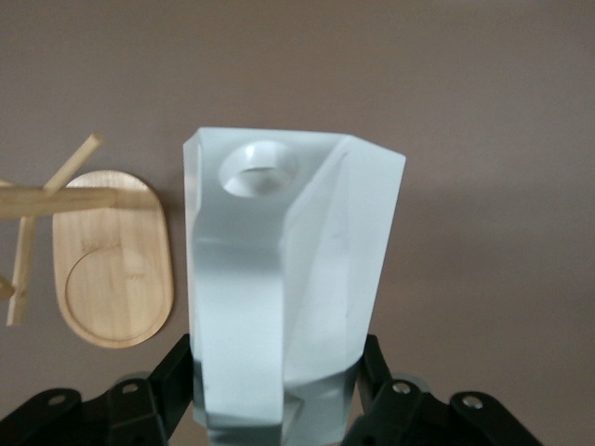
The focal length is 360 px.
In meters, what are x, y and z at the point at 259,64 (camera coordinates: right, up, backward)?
(-0.049, 0.196, -0.433)

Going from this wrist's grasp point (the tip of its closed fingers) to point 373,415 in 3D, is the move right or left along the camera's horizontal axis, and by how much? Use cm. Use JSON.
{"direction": "right", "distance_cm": 2.9}

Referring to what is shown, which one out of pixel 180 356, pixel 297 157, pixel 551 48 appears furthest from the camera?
pixel 551 48

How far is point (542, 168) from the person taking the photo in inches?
18.60

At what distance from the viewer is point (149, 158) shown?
435mm

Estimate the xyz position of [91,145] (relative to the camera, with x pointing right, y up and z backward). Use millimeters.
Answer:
(-158, 62, -270)

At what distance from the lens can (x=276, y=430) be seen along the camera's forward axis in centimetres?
11.2

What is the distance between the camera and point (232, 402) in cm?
10.8

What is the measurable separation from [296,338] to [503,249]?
454mm

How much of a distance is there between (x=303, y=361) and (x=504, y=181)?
45.0 centimetres

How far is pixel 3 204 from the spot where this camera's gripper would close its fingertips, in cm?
23.0

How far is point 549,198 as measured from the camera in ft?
1.567

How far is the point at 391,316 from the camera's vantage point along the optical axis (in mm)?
478

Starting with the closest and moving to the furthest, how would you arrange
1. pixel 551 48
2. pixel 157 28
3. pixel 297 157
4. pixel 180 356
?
pixel 297 157, pixel 180 356, pixel 157 28, pixel 551 48

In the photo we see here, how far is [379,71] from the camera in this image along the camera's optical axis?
44.4 centimetres

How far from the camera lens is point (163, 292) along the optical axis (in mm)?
443

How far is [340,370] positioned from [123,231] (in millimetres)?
379

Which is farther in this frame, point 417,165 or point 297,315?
point 417,165

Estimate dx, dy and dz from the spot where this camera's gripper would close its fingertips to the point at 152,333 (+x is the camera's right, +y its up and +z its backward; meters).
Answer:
(-0.174, -0.070, -0.284)

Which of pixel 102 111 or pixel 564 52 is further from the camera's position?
pixel 564 52

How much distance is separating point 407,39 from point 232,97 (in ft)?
0.746

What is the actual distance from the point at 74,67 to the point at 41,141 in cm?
9.6

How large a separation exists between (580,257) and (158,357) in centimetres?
58.1

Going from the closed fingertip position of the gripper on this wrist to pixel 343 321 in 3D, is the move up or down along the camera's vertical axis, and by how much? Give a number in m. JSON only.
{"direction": "up", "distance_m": 0.029}

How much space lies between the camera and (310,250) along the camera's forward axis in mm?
105

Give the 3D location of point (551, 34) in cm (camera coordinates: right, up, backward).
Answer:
(32.0, 24.5, -45.6)
